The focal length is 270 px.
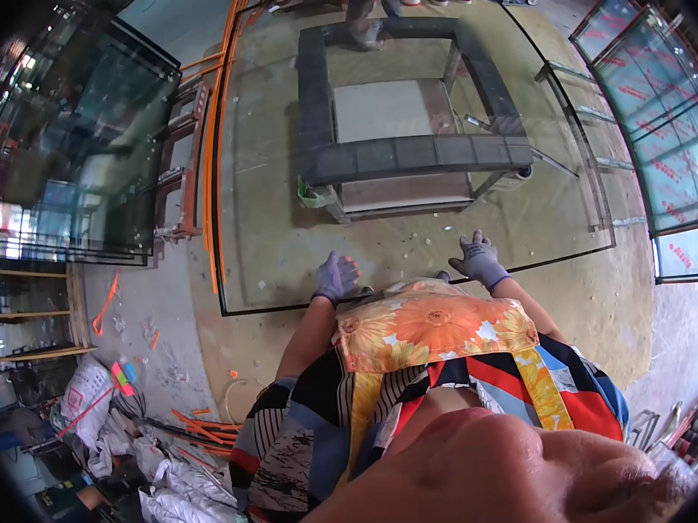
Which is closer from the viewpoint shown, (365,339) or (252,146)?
(365,339)

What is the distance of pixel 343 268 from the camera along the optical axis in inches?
25.24

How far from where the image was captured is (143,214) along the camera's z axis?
150.5cm

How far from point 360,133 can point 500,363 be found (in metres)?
1.175

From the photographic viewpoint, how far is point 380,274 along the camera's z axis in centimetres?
134.2

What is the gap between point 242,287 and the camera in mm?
1456

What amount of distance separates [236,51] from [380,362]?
7.891ft

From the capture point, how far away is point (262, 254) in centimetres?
143.6

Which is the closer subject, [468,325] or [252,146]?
[468,325]

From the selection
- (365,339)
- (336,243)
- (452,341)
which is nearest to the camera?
(452,341)

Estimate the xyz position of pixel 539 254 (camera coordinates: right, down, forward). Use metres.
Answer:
(1.032, -0.037, 1.185)

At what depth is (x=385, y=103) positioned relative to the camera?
111.5 centimetres

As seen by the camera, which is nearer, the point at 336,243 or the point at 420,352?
the point at 420,352

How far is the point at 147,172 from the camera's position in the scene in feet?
4.764

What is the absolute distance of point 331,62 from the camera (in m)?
1.396

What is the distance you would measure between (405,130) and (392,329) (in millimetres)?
1115

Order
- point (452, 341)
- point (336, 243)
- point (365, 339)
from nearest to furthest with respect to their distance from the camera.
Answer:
point (452, 341) < point (365, 339) < point (336, 243)

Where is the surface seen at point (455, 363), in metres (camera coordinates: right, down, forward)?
(0.090, 0.088, 0.206)

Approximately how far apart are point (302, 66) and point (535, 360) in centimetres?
97.8

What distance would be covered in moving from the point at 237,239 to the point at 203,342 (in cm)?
69.4

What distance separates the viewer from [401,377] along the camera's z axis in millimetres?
228

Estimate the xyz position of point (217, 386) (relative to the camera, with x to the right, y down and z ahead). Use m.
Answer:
(-0.816, 0.778, 1.388)

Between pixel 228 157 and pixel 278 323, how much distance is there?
1078 millimetres
